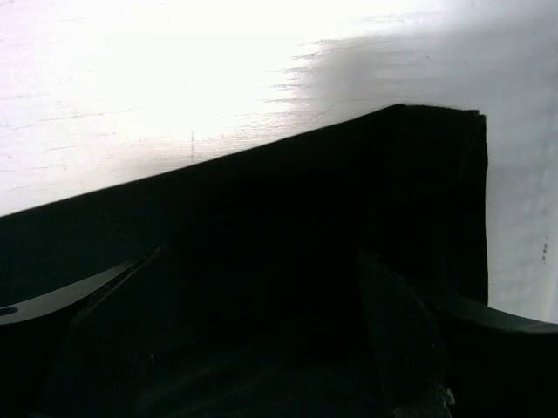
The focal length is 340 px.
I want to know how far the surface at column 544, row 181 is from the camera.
About 130 mm from the camera.
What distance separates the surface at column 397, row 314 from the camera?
It's roughly 101 mm from the lens.
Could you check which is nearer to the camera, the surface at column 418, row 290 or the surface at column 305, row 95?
The surface at column 418, row 290 is nearer.
